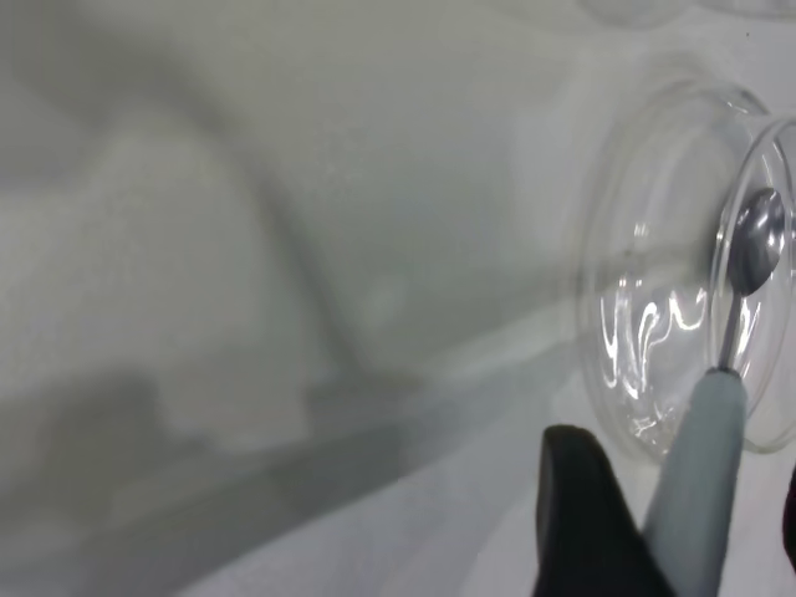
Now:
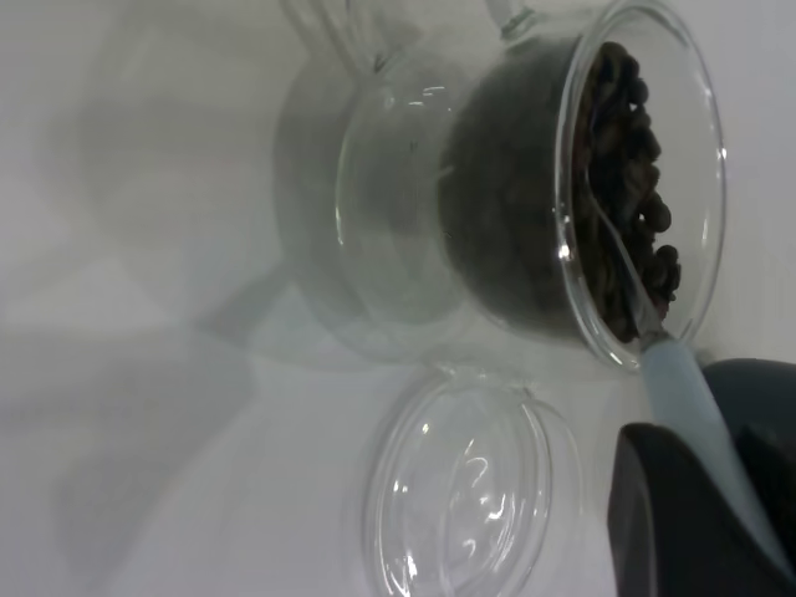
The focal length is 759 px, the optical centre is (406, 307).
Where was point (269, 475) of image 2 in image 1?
[477, 197]
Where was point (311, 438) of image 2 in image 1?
[523, 144]
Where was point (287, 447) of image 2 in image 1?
[496, 156]
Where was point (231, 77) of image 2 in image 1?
out of view
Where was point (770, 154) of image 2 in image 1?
out of view
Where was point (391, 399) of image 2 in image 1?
[614, 92]
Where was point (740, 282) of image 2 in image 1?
out of view
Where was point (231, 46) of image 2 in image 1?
out of view
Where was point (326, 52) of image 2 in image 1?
out of view
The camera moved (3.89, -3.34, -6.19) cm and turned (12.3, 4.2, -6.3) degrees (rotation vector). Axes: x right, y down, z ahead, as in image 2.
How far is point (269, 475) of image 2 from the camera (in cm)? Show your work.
Same point in image 1: (477, 197)
Lens distortion: small
With the camera's turn undone = (477, 197) rotated by (-12.3, -4.2, 6.3) degrees = (423, 366)
Disparity in x = 423 − 269 = 154 px
Pixels from centre = 423 − 406 = 17 px
Depth = (focal length × move right − pixels from centre × move ahead) / disparity = (759 × 3.89 − 17 × (-6.19)) / 154 = (2952.51 − (-105.23)) / 154 = 3057.74 / 154 = 19.9 cm
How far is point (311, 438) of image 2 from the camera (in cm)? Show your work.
Same point in image 1: (523, 144)
Lens distortion: small
With the camera's turn undone = (523, 144) rotated by (-12.3, -4.2, 6.3) degrees = (472, 320)
Disparity in x = 472 − 311 = 161 px
Pixels from centre = 472 − 406 = 66 px
Depth = (focal length × move right − pixels from centre × move ahead) / disparity = (759 × 3.89 − 66 × (-6.19)) / 161 = (2952.51 − (-408.54)) / 161 = 3361.05 / 161 = 20.9 cm
